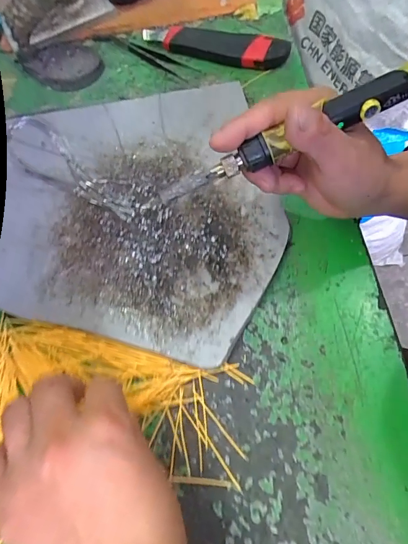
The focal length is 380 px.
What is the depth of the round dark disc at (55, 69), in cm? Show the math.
Edges: (26, 73), (100, 55)
True size ≈ 8.5 cm
Apparent size = √((100 − 26)² + (73 − 55)²) = 76 px
Distance = focal length × true size ÷ apparent size = 380 × 8.5 ÷ 76 = 42.5 cm
